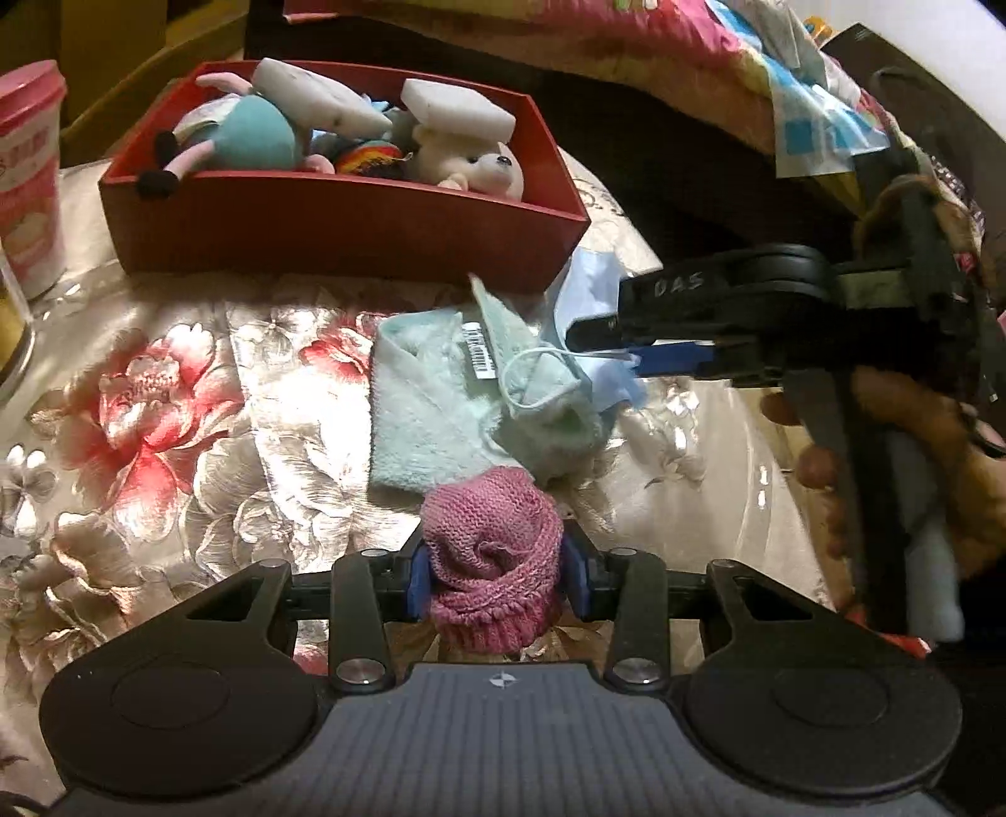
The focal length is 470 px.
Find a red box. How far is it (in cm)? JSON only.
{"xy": [225, 219], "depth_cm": 20.2}
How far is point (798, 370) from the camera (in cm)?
15.1
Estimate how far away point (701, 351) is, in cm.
20.9
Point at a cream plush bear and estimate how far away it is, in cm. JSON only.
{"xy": [448, 160], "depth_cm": 26.7}
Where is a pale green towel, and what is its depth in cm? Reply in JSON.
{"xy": [441, 423], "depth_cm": 22.4}
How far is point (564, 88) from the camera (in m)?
0.467
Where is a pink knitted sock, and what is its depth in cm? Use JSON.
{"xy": [490, 528], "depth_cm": 12.4}
